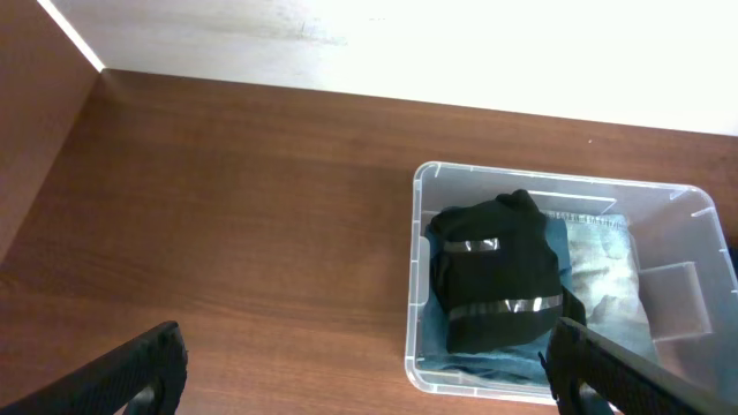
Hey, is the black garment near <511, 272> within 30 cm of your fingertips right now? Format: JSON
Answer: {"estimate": false}
